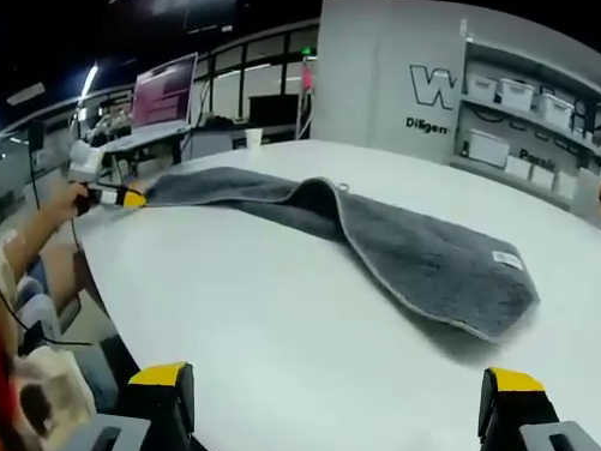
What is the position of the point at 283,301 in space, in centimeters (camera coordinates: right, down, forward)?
(-1.6, 6.9, 22.5)

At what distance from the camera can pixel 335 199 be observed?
0.357 metres

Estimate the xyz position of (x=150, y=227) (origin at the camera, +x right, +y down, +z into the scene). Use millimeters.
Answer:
(-249, -4, 369)

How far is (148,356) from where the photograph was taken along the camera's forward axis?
6.20 inches

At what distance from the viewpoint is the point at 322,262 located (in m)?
0.285

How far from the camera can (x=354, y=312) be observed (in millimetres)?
211

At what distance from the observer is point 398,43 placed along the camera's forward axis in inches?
84.22

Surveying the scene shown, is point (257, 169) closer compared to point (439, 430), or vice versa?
point (439, 430)

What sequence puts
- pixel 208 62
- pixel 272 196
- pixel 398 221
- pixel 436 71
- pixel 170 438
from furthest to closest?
pixel 208 62, pixel 436 71, pixel 272 196, pixel 398 221, pixel 170 438

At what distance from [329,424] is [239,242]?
244 mm

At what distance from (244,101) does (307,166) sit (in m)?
4.390

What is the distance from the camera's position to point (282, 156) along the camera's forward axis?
88.6 centimetres

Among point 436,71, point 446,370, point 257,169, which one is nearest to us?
point 446,370

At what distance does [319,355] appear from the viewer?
0.170m

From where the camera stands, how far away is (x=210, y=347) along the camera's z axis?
17.4 cm

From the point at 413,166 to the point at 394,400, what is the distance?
897 millimetres

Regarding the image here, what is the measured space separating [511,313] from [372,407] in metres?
0.171

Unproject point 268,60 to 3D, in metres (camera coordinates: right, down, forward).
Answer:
(-0.644, -2.903, 3.758)

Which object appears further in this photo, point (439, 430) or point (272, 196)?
point (272, 196)

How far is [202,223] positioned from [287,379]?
0.287 m

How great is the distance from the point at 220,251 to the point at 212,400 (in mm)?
194

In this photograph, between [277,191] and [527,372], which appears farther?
[277,191]

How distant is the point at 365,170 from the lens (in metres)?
0.722
